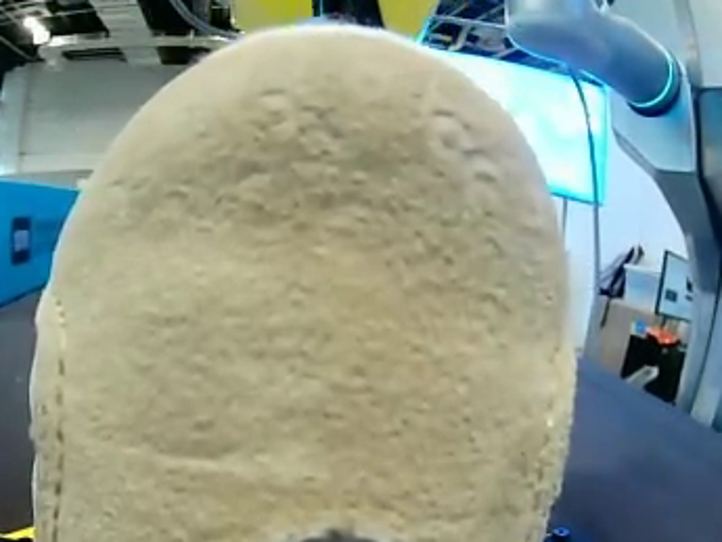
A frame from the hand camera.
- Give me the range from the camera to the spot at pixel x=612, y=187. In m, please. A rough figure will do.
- 2.87 m
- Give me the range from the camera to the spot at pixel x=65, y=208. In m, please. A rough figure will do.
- 0.55 m
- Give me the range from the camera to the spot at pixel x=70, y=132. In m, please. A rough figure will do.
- 5.26 m
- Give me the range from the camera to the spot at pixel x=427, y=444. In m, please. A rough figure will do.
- 0.04 m
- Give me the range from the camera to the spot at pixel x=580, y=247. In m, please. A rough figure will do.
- 3.14 m
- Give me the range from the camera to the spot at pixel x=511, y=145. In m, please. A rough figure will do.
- 0.05 m
